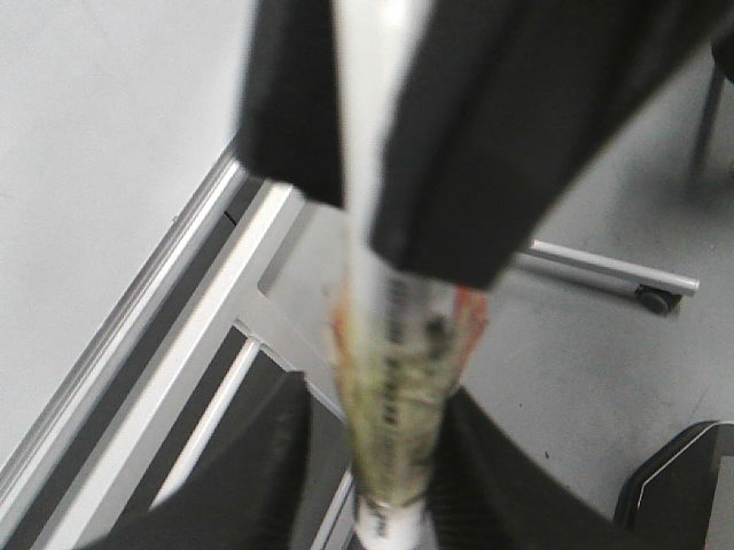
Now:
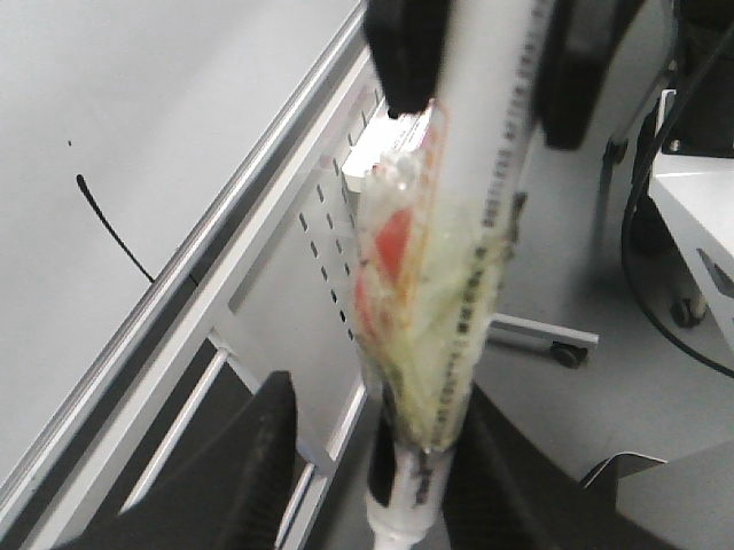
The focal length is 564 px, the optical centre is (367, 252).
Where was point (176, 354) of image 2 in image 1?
[183, 362]
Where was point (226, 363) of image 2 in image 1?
[261, 352]
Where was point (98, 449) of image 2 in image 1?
[76, 500]
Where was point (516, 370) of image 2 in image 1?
[594, 314]
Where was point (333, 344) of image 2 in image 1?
hidden
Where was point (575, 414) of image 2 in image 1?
[661, 367]
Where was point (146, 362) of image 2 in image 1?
[140, 376]
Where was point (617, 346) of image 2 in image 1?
[720, 293]
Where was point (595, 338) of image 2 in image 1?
[694, 284]
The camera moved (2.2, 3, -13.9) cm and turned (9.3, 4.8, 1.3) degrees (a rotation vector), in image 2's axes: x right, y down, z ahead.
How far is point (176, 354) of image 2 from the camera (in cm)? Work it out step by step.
In image 1: (183, 362)
Lens distortion: small
Without the rotation = (183, 362) rotated by (-9.3, -4.8, -1.3) degrees = (122, 472)
Disparity in y = 472 - 354 = 118 px
Pixels from centre = 472 - 252 = 220 px
Depth = (focal length * move down - pixels from centre * move ahead) / disparity = (564 * 3 - 220 * (-13.9)) / 118 = (1692 - (-3058)) / 118 = 4750 / 118 = 40.3 cm
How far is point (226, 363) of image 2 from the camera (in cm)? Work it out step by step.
In image 1: (261, 352)
Lens distortion: small
Without the rotation = (261, 352) rotated by (-9.3, -4.8, -1.3) degrees = (209, 456)
Disparity in y = 456 - 363 = 93 px
Pixels from centre = 456 - 252 = 204 px
Depth = (focal length * move down - pixels from centre * move ahead) / disparity = (564 * 3 - 204 * (-13.9)) / 93 = (1692 - (-2835.6)) / 93 = 4527.6 / 93 = 48.7 cm
